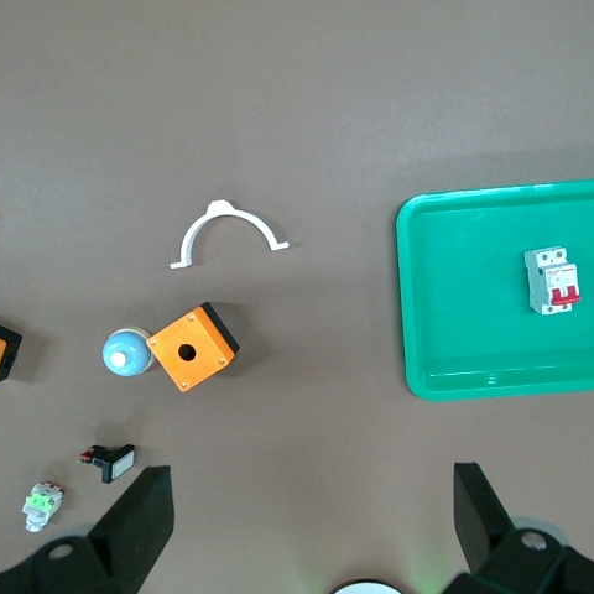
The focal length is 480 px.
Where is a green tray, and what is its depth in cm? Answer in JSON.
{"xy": [478, 343], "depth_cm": 63.4}
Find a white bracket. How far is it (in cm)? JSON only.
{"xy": [222, 207], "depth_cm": 59.7}
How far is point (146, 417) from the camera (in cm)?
66.8
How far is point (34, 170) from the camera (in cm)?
60.4
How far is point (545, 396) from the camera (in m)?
0.647
